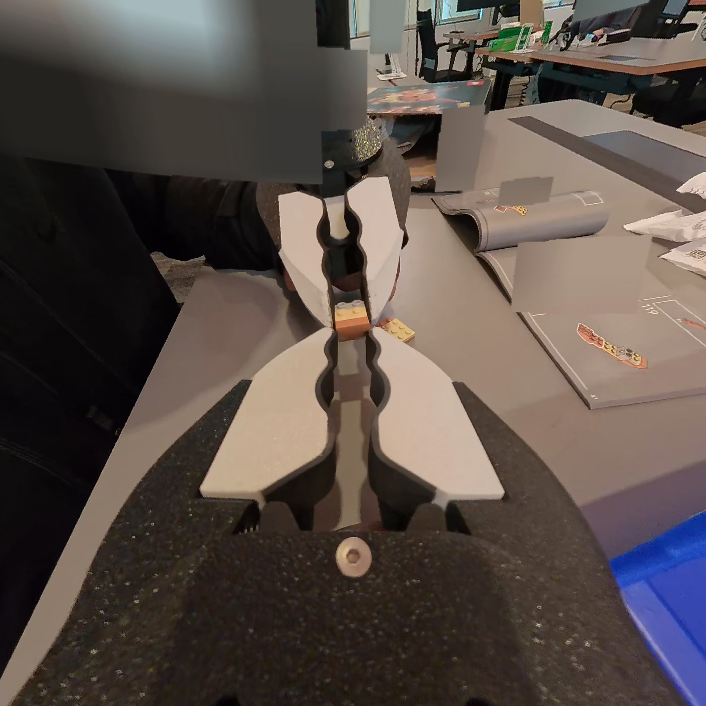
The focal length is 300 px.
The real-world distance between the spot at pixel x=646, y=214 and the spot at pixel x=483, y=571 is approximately 0.463 meters.
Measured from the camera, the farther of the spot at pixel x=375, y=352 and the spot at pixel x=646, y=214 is the spot at pixel x=646, y=214.
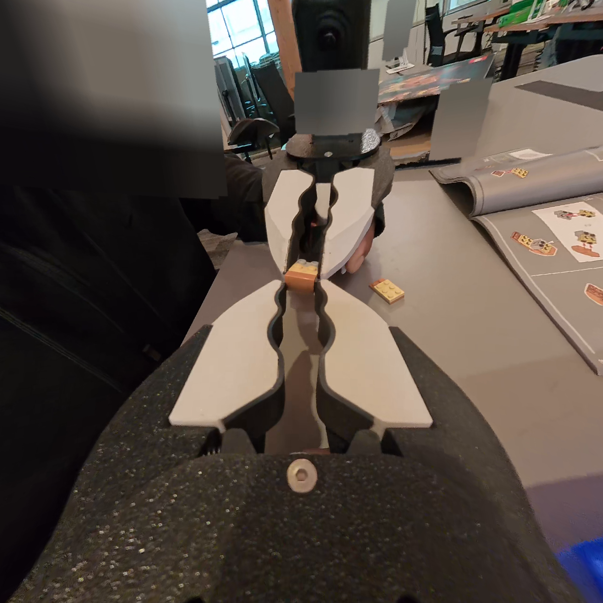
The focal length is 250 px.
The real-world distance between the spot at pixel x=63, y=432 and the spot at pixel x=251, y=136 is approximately 0.618 meters.
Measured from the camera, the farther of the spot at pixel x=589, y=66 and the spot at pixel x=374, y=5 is the spot at pixel x=374, y=5.
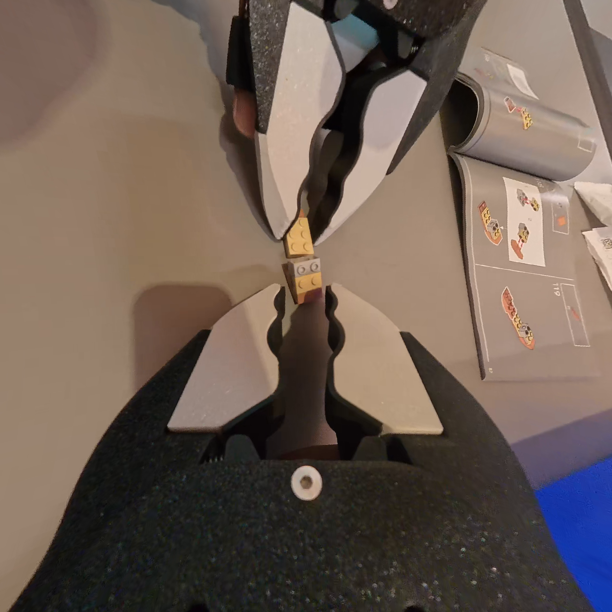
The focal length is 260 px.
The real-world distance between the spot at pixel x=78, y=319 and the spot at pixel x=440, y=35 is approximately 0.201 meters.
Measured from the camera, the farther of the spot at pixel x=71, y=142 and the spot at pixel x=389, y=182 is the spot at pixel x=389, y=182.
